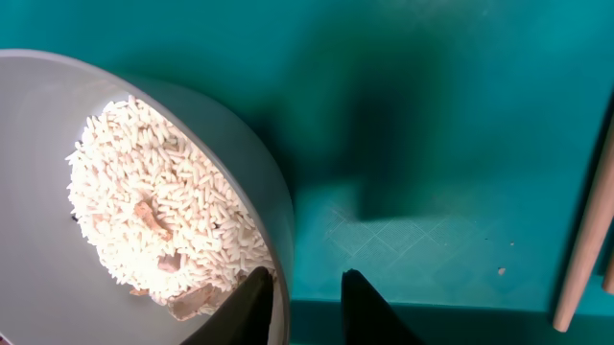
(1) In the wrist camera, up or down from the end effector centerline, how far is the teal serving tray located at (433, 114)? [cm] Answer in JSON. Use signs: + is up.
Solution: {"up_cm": 4.6}
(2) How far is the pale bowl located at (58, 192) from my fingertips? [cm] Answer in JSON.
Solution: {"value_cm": 11.0}
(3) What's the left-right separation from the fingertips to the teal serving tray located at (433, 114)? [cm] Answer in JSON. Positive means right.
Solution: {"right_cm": 4.0}
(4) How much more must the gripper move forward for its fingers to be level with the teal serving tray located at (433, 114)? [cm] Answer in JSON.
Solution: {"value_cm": 2.5}
